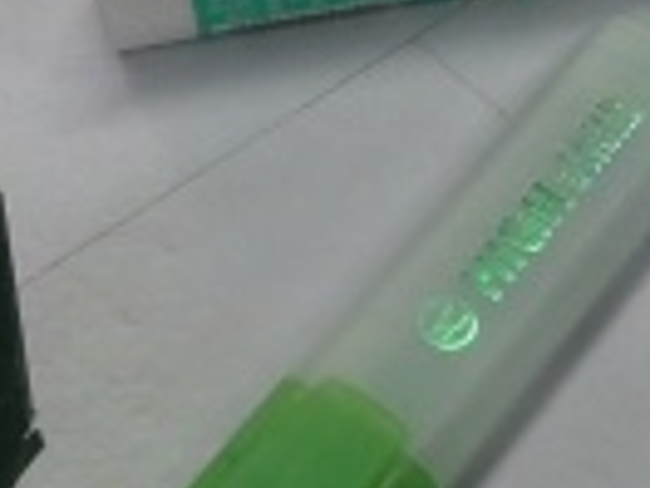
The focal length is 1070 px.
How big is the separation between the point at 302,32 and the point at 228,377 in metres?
0.064

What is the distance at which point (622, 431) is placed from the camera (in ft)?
0.453

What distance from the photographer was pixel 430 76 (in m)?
0.174

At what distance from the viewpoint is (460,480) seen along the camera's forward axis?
135 millimetres

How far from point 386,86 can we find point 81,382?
0.220ft

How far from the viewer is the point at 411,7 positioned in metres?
0.182

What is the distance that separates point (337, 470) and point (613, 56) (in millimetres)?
73

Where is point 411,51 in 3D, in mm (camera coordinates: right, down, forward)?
(14, -31, 177)

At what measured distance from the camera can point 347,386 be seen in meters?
0.128

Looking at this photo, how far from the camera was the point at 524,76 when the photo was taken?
173 mm

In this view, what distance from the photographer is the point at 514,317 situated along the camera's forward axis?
134 mm

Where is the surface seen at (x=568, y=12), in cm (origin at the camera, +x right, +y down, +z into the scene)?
(4.0, -3.8, 18.0)

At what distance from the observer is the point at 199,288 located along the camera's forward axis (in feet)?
0.504

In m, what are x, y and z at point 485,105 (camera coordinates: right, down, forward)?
(0.025, -0.021, 0.170)

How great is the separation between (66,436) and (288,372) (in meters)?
0.031

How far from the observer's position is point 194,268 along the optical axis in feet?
0.510
